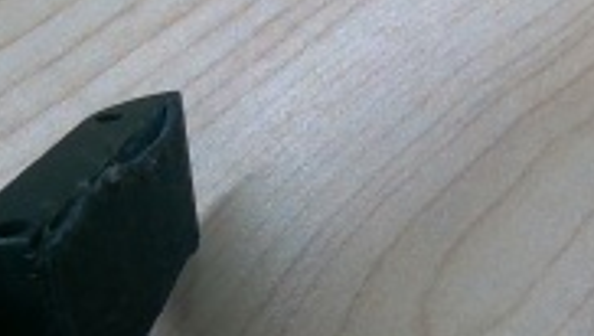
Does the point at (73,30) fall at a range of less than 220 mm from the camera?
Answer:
Yes.
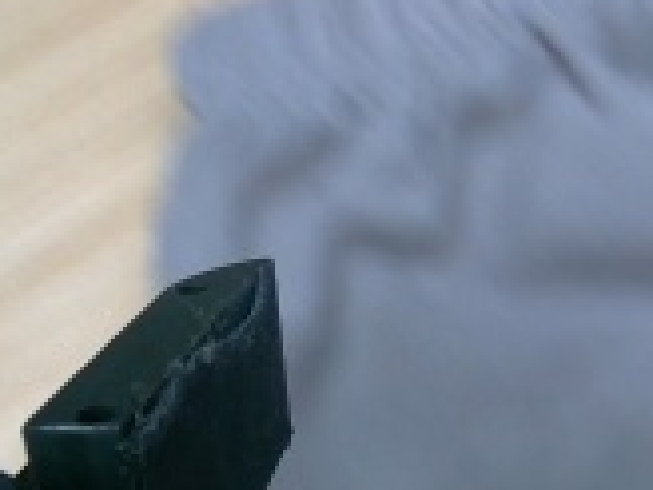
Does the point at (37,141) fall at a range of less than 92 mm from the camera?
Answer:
No.
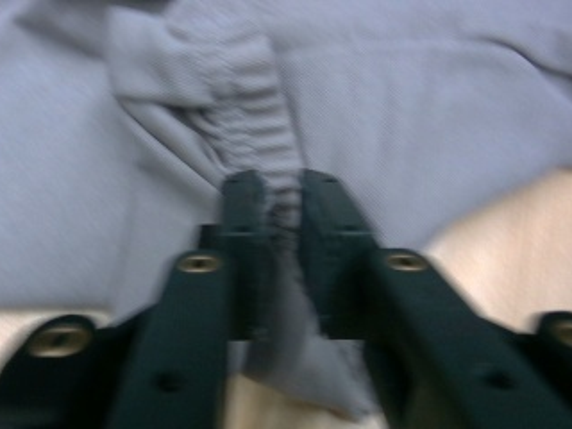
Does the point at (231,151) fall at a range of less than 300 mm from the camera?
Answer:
Yes.
